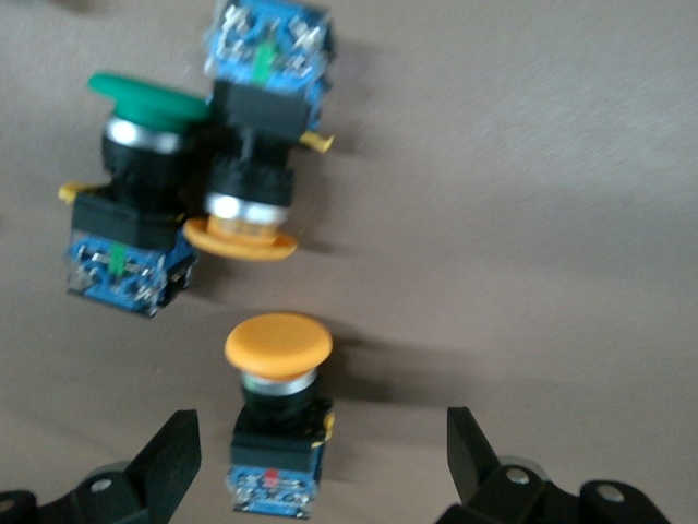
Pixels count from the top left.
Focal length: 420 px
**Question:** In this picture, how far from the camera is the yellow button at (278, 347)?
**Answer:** roughly 15.4 cm

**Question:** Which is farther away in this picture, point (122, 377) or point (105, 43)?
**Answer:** point (122, 377)

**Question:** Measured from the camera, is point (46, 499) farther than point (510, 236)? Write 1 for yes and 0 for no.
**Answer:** 1

